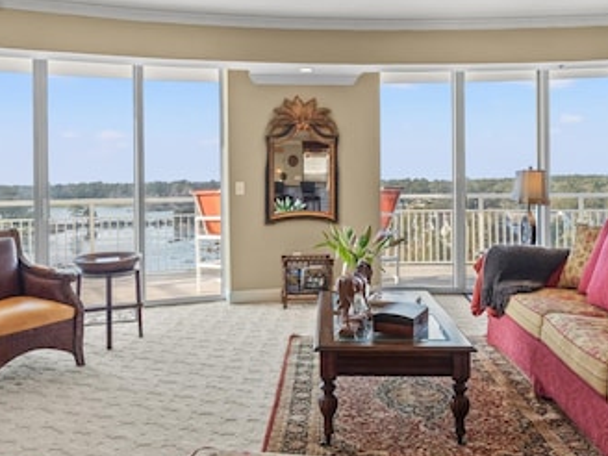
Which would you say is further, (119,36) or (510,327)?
(119,36)

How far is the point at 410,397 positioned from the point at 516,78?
403 cm

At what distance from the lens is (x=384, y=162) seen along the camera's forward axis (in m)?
6.21

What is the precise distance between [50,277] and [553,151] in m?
4.90

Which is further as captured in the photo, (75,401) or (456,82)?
(456,82)

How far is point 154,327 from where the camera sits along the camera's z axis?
198 inches

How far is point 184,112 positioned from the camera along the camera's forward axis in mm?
5813

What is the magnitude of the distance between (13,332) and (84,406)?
27.8 inches

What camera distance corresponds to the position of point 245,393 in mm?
3480

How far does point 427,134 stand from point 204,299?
289cm

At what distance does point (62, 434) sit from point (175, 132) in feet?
11.3

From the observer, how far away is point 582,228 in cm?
406

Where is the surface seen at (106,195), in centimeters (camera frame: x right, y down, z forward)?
(-190, -32, 562)

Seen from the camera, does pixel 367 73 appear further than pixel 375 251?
Yes

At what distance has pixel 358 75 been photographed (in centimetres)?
588

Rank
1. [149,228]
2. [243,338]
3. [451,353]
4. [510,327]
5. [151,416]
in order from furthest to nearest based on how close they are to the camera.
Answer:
[149,228], [243,338], [510,327], [151,416], [451,353]

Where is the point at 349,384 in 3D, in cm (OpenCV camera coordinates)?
(27, 92, 353)

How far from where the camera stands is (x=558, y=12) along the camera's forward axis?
16.5 feet

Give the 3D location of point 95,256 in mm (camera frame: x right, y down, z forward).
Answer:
(-1626, 216, 4590)

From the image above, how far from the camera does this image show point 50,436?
9.59 feet

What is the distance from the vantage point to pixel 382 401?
10.7 ft

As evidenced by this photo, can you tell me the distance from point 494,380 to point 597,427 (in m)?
1.05

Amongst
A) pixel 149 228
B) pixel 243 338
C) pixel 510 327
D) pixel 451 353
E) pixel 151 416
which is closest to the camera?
pixel 451 353
